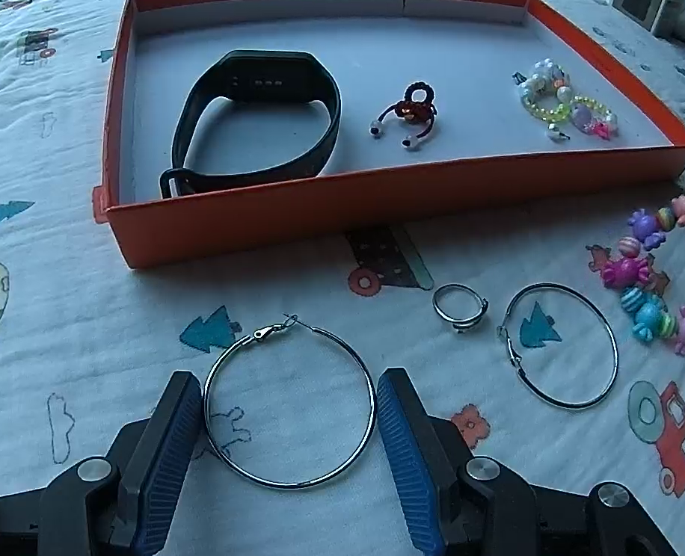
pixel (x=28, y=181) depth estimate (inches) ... 6.4
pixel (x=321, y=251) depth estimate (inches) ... 6.3
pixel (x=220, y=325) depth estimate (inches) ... 5.5
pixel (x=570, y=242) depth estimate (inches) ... 7.1
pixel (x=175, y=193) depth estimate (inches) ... 6.1
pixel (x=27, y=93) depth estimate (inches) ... 7.8
